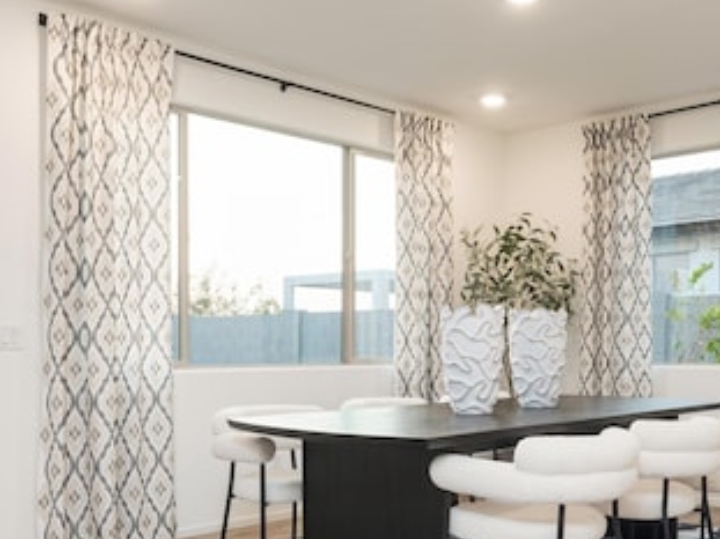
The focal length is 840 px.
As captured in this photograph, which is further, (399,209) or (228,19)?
(399,209)

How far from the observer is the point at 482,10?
4.35 m

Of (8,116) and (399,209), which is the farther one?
(399,209)

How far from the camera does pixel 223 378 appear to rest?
16.2ft

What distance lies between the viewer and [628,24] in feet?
14.4

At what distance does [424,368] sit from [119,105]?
8.34 feet

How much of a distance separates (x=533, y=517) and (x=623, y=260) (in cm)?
332

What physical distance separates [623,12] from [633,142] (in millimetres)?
1688

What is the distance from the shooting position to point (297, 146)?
5571 millimetres

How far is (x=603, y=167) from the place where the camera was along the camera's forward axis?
5904 millimetres

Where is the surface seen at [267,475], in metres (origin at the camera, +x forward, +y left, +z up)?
(3.65, 0.39, -0.89)

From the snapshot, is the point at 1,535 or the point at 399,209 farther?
the point at 399,209

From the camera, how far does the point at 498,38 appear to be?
186 inches

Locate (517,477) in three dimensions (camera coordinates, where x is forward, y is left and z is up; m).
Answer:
(2.44, -0.47, -0.62)

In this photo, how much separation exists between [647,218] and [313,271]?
2298 millimetres

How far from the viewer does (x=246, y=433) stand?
365 centimetres

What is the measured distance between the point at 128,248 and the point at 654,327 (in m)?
3.44

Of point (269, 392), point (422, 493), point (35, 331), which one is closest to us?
point (422, 493)

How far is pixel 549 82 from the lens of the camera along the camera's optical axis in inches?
213

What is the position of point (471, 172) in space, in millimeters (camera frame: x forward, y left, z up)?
(6482, -864, 738)

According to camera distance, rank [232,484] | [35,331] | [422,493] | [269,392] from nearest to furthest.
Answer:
[422,493] < [232,484] < [35,331] < [269,392]

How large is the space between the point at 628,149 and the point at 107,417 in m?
3.81

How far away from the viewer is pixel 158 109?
15.5 ft
